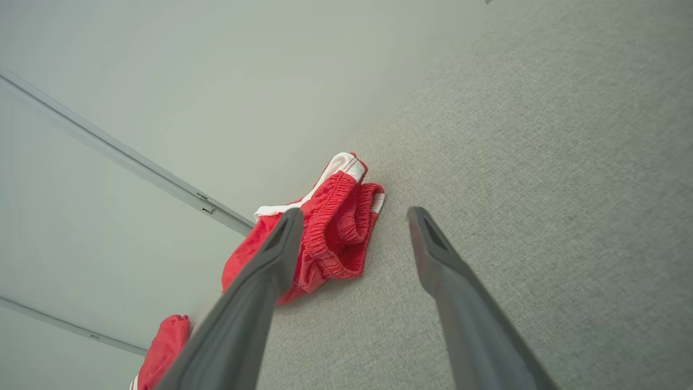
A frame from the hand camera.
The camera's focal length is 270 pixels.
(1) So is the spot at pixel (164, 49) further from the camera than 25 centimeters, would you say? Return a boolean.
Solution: True
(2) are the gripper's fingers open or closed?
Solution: open
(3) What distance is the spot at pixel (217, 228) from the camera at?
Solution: Maybe 88.7 centimeters.
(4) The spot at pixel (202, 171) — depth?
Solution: I'd estimate 78.7 centimeters.
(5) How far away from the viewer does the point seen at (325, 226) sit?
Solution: Looks like 21.3 centimeters.
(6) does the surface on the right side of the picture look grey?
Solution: yes, it's grey
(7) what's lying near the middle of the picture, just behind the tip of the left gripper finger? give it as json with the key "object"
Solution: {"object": "crumpled red garment with white trim"}
